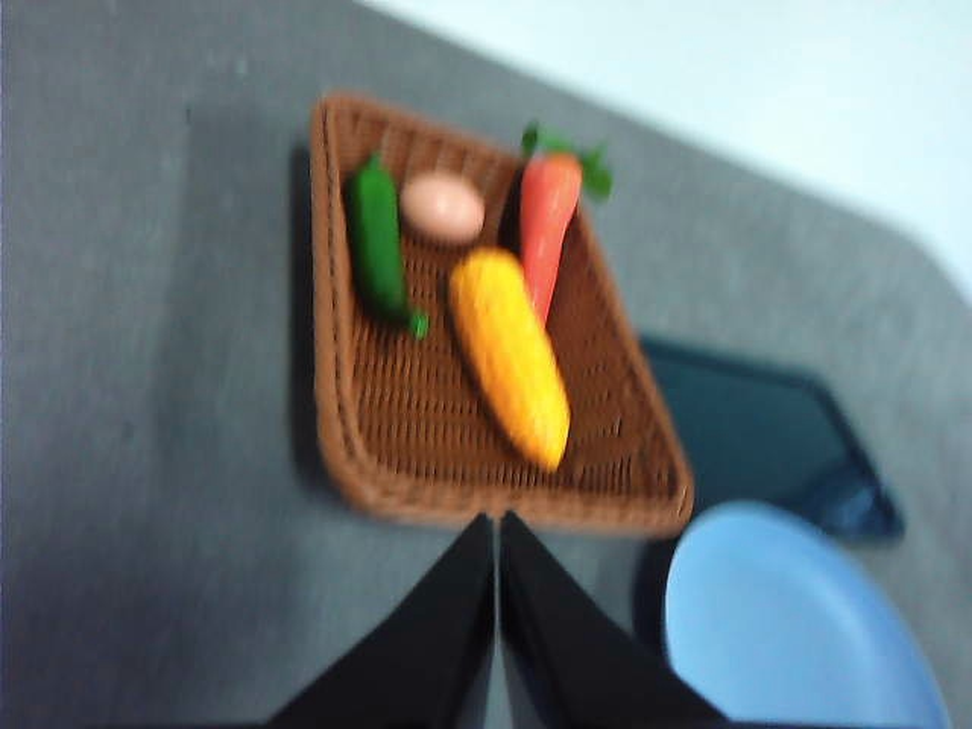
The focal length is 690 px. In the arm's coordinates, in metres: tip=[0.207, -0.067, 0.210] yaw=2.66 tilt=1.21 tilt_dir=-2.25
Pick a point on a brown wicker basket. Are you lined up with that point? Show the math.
Brown wicker basket: at (608, 457)
Where the gripper would land if it went straight down: below the image
Gap right in the image: about 0.147 m
Gap up in the image: about 0.178 m
Image right, in the arm's axes = (cos(yaw), sin(yaw)) = (cos(2.66), sin(2.66)) = (-0.886, 0.463)
Image up, in the arm's axes = (-sin(yaw), cos(yaw)) = (-0.463, -0.886)
Move = gap right * image right + gap up * image up = 0.147 * (-0.886, 0.463) + 0.178 * (-0.463, -0.886) = (-0.213, -0.090) m
Goal = tip + move = (0.207, -0.067) + (-0.213, -0.090) = (-0.006, -0.157) m
Distance to move = sqrt((-0.213)^2 + (-0.090)^2) = 0.231 m
Lined up (within 0.02 m)? 0.231 >= 0.02, so no
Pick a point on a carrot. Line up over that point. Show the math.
Carrot: at (547, 228)
Where the gripper would land if it went straight down: below the image
Gap right in the image: about 0.095 m
Gap up in the image: about 0.327 m
Image right, in the arm's axes = (cos(yaw), sin(yaw)) = (cos(2.66), sin(2.66)) = (-0.886, 0.463)
Image up, in the arm's axes = (-sin(yaw), cos(yaw)) = (-0.463, -0.886)
Move = gap right * image right + gap up * image up = 0.095 * (-0.886, 0.463) + 0.327 * (-0.463, -0.886) = (-0.236, -0.246) m
Goal = tip + move = (0.207, -0.067) + (-0.236, -0.246) = (-0.029, -0.313) m
Distance to move = sqrt((-0.236)^2 + (-0.246)^2) = 0.341 m
Lined up already (within 0.02 m)? 0.341 >= 0.02, so no
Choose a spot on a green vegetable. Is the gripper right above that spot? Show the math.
Green vegetable: at (377, 245)
Where the gripper would land if it went straight down: below the image
Gap right in the image: about -0.009 m
Gap up in the image: about 0.270 m
Image right, in the arm's axes = (cos(yaw), sin(yaw)) = (cos(2.66), sin(2.66)) = (-0.886, 0.463)
Image up, in the arm's axes = (-sin(yaw), cos(yaw)) = (-0.463, -0.886)
Move = gap right * image right + gap up * image up = -0.009 * (-0.886, 0.463) + 0.270 * (-0.463, -0.886) = (-0.117, -0.243) m
Goal = tip + move = (0.207, -0.067) + (-0.117, -0.243) = (0.090, -0.310) m
Distance to move = sqrt((-0.117)^2 + (-0.243)^2) = 0.270 m
Lined up (within 0.02 m)? 0.270 >= 0.02, so no
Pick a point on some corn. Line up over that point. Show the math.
Corn: at (509, 357)
Where the gripper would land if it went straight down: below the image
Gap right in the image: about 0.073 m
Gap up in the image: about 0.208 m
Image right, in the arm's axes = (cos(yaw), sin(yaw)) = (cos(2.66), sin(2.66)) = (-0.886, 0.463)
Image up, in the arm's axes = (-sin(yaw), cos(yaw)) = (-0.463, -0.886)
Move = gap right * image right + gap up * image up = 0.073 * (-0.886, 0.463) + 0.208 * (-0.463, -0.886) = (-0.161, -0.150) m
Goal = tip + move = (0.207, -0.067) + (-0.161, -0.150) = (0.046, -0.217) m
Distance to move = sqrt((-0.161)^2 + (-0.150)^2) = 0.220 m
Lined up already (within 0.02 m)? 0.220 >= 0.02, so no
